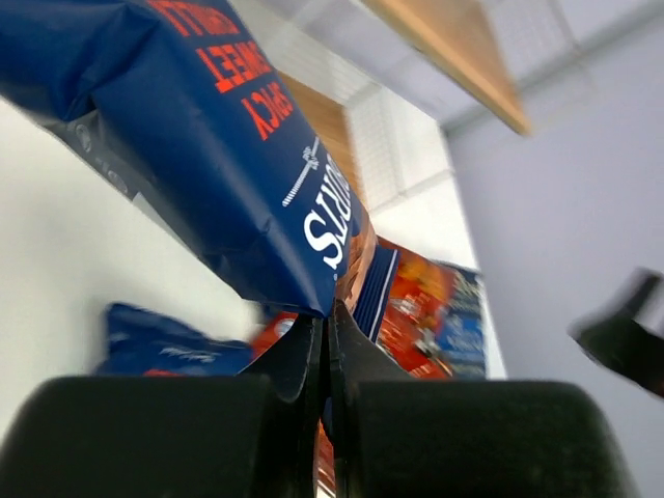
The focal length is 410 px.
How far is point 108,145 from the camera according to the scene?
0.093 metres

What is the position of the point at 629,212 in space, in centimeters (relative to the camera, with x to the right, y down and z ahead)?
(55.5, -7.6, 75.0)

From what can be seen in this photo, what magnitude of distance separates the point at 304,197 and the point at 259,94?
0.034 metres

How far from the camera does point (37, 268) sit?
0.286m

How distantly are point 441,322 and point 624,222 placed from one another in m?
0.463

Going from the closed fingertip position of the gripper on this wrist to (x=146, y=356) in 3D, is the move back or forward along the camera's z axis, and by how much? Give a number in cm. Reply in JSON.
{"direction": "forward", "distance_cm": 13.7}

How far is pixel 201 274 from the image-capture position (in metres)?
0.378

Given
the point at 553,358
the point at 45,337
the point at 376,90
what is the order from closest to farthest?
the point at 45,337, the point at 376,90, the point at 553,358

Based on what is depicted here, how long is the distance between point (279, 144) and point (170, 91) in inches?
1.41

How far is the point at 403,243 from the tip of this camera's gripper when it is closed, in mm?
506

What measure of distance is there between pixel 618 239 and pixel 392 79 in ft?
1.751

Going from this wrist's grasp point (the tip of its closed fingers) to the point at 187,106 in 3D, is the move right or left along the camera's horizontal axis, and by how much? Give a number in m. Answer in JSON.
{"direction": "left", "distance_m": 0.032}

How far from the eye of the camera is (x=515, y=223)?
0.899 m

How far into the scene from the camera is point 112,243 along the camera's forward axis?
328 mm

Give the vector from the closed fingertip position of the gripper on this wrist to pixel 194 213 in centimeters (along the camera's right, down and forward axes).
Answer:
(-3.2, -2.9, -5.0)

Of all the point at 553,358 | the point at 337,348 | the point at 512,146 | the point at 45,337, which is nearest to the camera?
the point at 337,348

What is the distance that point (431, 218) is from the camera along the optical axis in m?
0.737

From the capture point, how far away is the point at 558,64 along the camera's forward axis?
0.848 m

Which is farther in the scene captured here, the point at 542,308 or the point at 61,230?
the point at 542,308

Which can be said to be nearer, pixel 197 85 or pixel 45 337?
pixel 197 85

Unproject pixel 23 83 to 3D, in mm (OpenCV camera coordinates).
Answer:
(-65, -35, 84)

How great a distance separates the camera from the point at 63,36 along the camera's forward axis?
83mm

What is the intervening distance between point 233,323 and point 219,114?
0.312m

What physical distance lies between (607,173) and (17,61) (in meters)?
0.929

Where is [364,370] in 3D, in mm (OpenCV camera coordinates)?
(6, 23, 79)

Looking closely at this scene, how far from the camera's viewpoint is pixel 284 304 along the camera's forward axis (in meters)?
0.112
